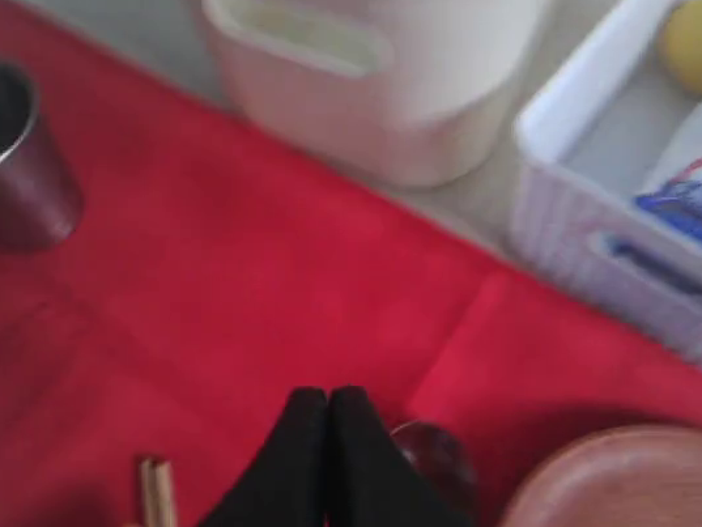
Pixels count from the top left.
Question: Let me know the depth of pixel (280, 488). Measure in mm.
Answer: 82 millimetres

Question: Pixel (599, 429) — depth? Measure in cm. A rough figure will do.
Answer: 28 centimetres

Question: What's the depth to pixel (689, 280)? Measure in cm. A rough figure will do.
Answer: 25 centimetres

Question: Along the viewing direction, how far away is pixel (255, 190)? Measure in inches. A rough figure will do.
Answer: 13 inches

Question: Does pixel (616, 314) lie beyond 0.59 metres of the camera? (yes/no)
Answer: No

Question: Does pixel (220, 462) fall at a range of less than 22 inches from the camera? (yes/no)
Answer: Yes

